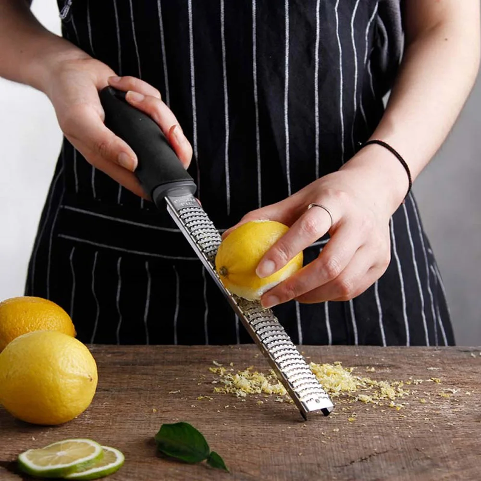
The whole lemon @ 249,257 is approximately 6.2 centimeters in width.
